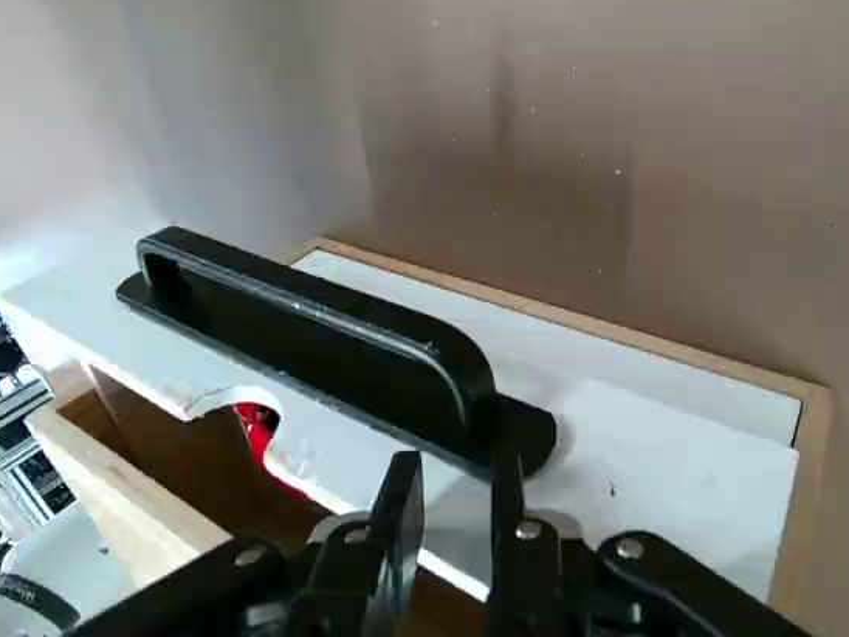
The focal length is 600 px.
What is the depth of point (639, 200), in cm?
28.9
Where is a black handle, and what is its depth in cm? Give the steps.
Location: (327, 344)
Edges: (320, 401), (368, 297)
Apparent span = √((368 - 320)² + (401 - 297)²) = 115 px
Real span ≈ 4.0 cm
Depth = focal length × real span / apparent span = 600 × 4.0 / 115 = 20.9 cm
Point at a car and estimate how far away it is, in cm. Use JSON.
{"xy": [253, 431], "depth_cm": 25.5}
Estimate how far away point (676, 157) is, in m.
0.268
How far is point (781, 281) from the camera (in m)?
0.270
